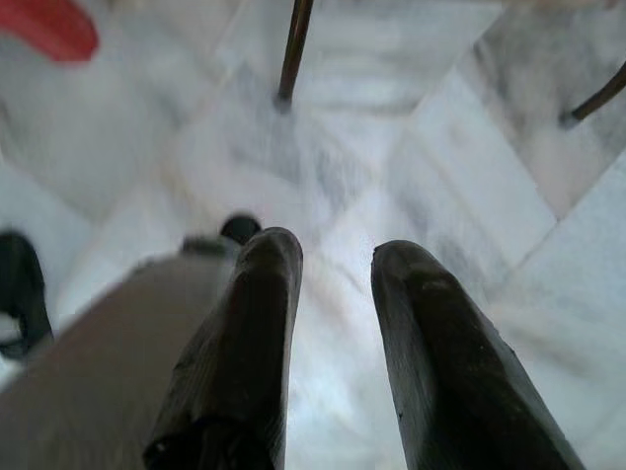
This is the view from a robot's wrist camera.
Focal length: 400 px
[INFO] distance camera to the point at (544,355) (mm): 706
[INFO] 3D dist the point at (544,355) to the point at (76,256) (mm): 801
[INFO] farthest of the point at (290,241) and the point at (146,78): point at (146,78)
